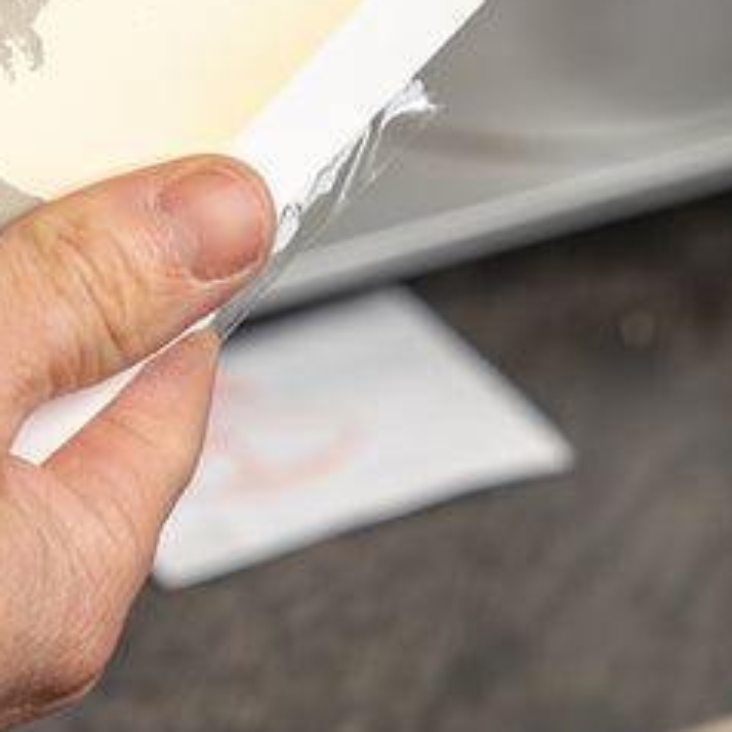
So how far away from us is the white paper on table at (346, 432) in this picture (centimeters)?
78.1
